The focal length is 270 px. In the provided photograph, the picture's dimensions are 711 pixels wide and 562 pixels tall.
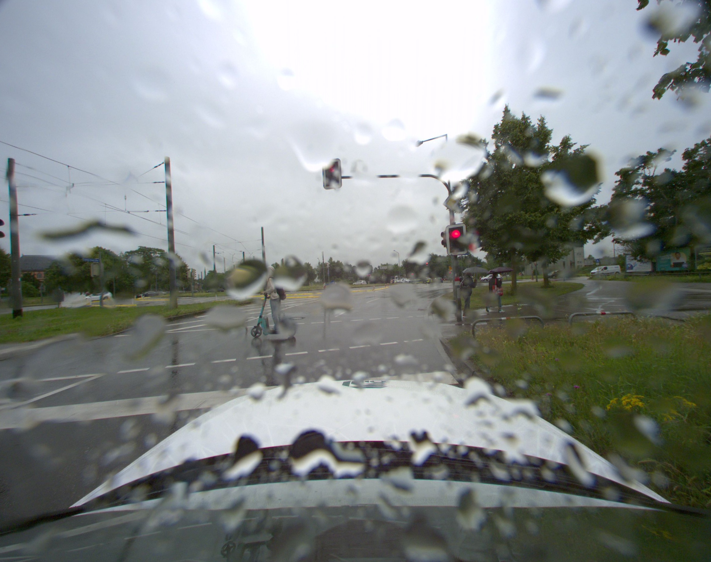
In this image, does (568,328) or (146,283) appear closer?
(568,328)

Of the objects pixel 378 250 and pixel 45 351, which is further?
pixel 378 250

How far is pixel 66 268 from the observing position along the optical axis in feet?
170

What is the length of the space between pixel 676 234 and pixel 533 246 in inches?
1035

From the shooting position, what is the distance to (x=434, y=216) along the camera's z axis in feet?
30.3

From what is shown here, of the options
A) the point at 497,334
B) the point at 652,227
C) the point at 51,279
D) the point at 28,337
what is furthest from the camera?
the point at 51,279

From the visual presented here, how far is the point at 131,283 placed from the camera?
64404mm

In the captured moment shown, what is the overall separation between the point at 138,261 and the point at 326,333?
91.1m

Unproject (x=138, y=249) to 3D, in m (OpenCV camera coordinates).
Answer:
(-60.42, -8.16, 72.27)

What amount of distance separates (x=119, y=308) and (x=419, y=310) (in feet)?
69.8

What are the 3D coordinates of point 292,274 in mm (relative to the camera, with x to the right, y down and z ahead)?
(-1863, -148, 7300)

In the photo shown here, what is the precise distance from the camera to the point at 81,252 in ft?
179

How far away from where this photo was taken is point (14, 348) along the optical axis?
6.65 m

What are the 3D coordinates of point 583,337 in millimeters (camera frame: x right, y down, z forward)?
(4003, 1020, 4768)

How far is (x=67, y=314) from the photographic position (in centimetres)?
1601

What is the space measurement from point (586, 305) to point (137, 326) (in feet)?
54.8

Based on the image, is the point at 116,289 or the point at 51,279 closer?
the point at 51,279

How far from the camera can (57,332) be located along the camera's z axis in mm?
8594

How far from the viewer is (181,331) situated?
835 centimetres

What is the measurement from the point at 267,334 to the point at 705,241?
46817 mm

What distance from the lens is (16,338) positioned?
7924mm

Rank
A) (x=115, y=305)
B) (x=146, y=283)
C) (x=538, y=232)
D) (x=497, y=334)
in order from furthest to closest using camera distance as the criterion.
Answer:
(x=146, y=283) > (x=115, y=305) > (x=538, y=232) > (x=497, y=334)

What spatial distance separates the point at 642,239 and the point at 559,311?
38.4 meters
